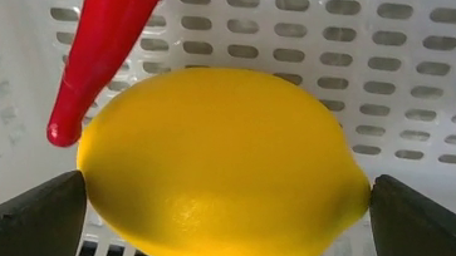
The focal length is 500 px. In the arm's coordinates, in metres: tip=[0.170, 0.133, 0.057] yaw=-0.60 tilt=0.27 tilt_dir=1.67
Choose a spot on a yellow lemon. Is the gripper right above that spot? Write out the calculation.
Yellow lemon: pixel (222, 170)
Spot straight below the gripper: (224, 185)
Gap right in the image: about 0.002 m
Gap up in the image: about 0.016 m
Image right, in the arm's axes = (cos(yaw), sin(yaw)) = (cos(-0.60), sin(-0.60)) = (0.825, -0.565)
Image up, in the arm's axes = (-sin(yaw), cos(yaw)) = (0.565, 0.825)
Move = gap right * image right + gap up * image up = 0.002 * (0.825, -0.565) + 0.016 * (0.565, 0.825) = (0.011, 0.012) m
Target = tip + move = (0.170, 0.133) + (0.011, 0.012) = (0.181, 0.145) m
Length of the move = sqrt(0.011^2 + 0.012^2) = 0.016 m
Lined up (within 0.02 m)? 0.016 < 0.02, so yes
